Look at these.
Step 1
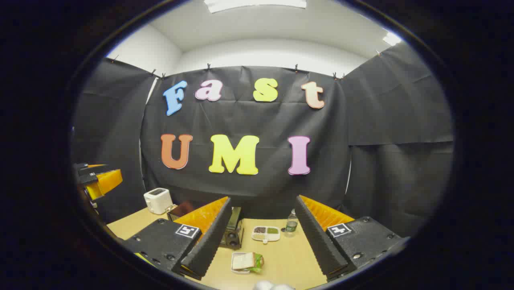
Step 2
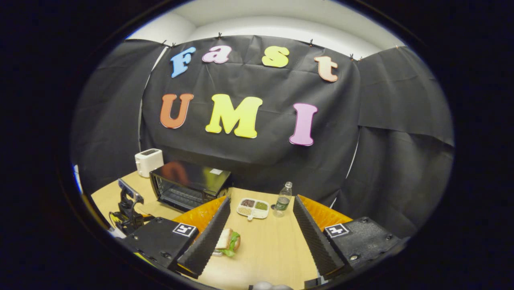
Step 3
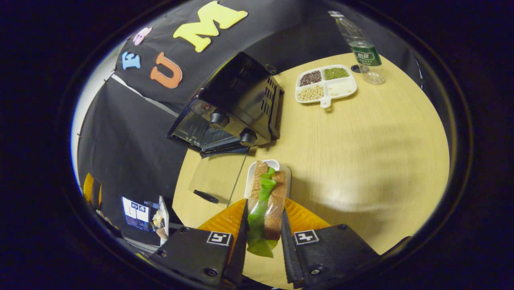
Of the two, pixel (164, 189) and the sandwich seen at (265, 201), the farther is pixel (164, 189).
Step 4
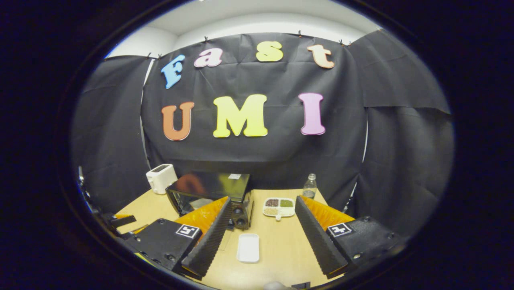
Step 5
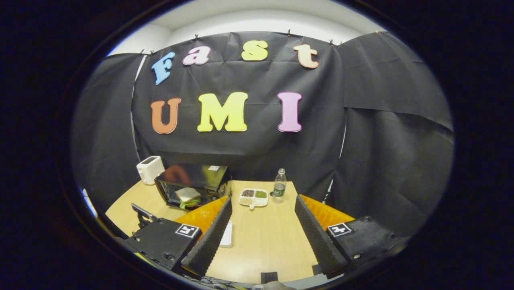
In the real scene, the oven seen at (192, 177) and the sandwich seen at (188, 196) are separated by 0.156 meters, point to point.
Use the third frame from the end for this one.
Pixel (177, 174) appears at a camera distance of 1.093 meters.
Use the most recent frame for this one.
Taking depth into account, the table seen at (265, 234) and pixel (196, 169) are 0.465 meters apart.
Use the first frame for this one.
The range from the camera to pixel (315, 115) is 0.871 meters.
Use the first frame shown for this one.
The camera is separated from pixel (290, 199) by 0.815 meters.
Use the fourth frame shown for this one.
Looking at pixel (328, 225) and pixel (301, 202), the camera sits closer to pixel (328, 225).
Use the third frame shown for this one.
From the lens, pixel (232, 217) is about 0.095 meters away.
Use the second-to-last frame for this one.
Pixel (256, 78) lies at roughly 0.705 meters from the camera.
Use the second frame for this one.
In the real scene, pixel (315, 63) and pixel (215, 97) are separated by 0.774 meters, point to point.
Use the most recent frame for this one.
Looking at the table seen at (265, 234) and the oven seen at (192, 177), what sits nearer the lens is the table.
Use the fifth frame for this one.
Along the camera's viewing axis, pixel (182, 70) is 0.664 meters out.
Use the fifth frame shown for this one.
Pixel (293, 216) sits 0.491 meters from the camera.
